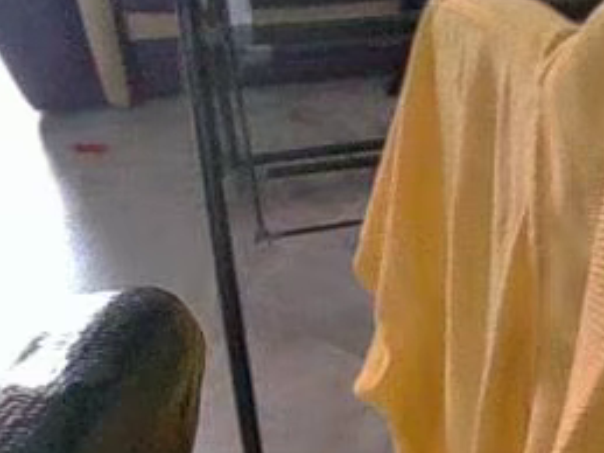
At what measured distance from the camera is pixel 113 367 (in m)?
0.082

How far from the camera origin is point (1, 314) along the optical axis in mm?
1185

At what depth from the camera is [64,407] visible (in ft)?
0.248

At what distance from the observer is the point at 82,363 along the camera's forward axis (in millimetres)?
81

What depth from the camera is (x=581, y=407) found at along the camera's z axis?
0.113m

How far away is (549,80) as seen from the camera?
0.512 feet

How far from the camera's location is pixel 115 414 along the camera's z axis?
0.258 ft
